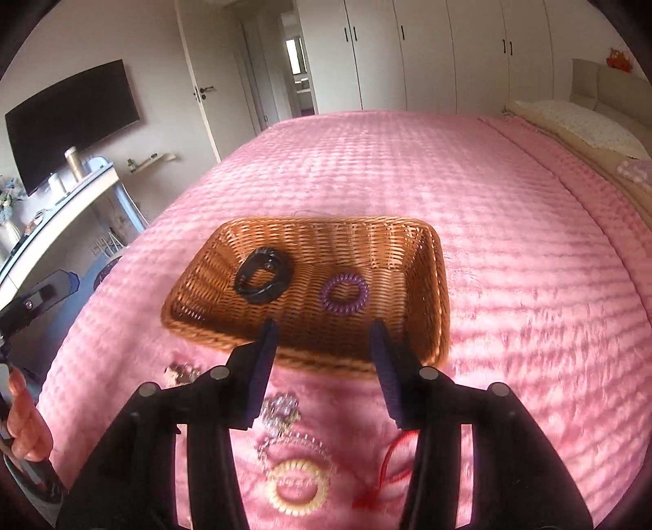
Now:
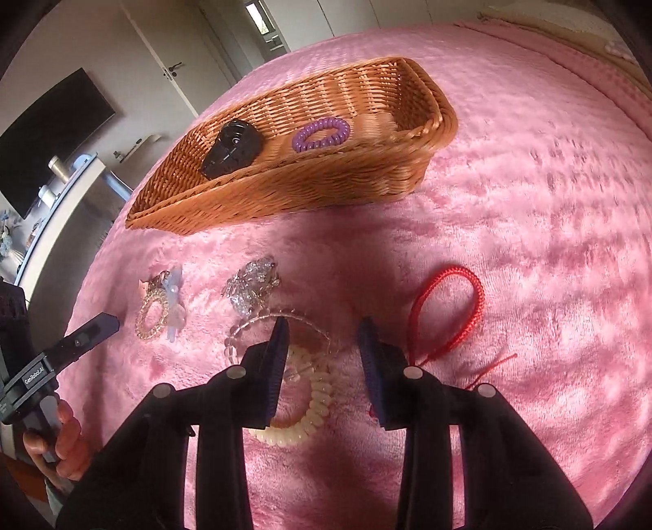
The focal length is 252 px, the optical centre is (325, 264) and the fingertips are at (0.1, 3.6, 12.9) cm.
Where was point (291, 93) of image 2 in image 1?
[324, 229]
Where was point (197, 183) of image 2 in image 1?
[225, 288]
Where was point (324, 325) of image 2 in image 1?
[330, 454]
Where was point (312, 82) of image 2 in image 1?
[346, 225]
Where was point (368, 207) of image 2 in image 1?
[370, 376]
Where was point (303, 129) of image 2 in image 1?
[330, 276]
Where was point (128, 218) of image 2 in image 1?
[165, 319]
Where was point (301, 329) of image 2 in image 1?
[314, 454]
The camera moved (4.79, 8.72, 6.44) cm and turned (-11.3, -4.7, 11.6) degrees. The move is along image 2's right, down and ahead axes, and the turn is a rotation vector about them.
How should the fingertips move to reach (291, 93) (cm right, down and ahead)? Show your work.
Same point in image 1: (324, 229)
Lens distortion: too large to triangulate
Depth ~ 23.6 cm
Right of the camera ~ -3.8 cm
Down from the camera ~ -19.4 cm
From the fingertips = (right, down, depth) - fingertips = (-3.8, -19.4, 23.6) - (0.1, 3.6, 12.9) = (-3.9, -23.0, 10.7) cm
If I closed now, would that point be between the fingertips? no
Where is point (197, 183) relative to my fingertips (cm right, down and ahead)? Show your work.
Same point in image 1: (225, 288)
Lens distortion: too large to triangulate
Depth ~ 26.5 cm
Right of the camera ~ -15.5 cm
Down from the camera ~ -9.8 cm
From the fingertips = (right, down, depth) - fingertips = (-15.5, -9.8, 26.5) - (0.1, 3.6, 12.9) = (-15.6, -13.4, 13.6) cm
If I closed now, would that point be between the fingertips? no
